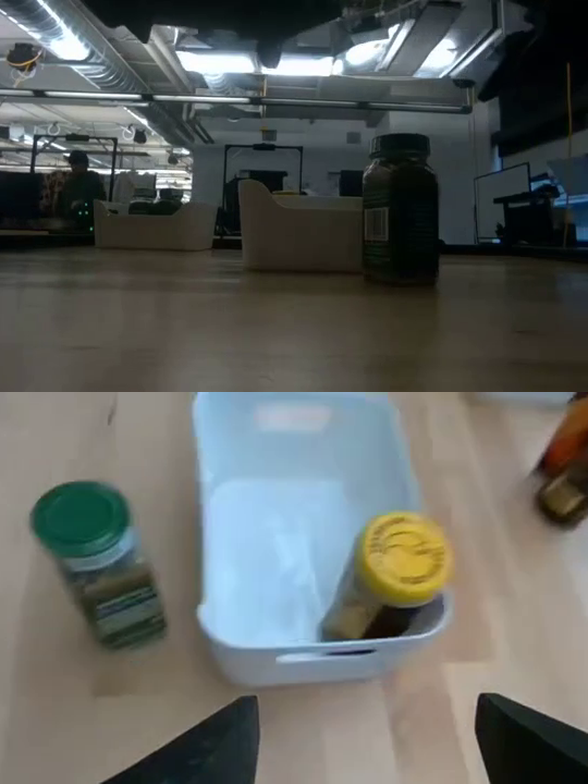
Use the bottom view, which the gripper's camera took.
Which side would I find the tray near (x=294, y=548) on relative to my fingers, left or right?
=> I'd say left.
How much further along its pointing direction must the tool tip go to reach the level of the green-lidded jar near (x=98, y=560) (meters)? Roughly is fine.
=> Looks like 0.12 meters.
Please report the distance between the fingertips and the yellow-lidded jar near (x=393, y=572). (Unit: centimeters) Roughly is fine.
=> 13 centimeters from the fingertips.
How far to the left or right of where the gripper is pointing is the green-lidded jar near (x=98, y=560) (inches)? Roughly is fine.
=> Estimate: 5 inches to the left.
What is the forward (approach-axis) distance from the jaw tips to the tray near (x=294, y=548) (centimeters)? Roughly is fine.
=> The tray near (x=294, y=548) is 26 centimeters ahead.
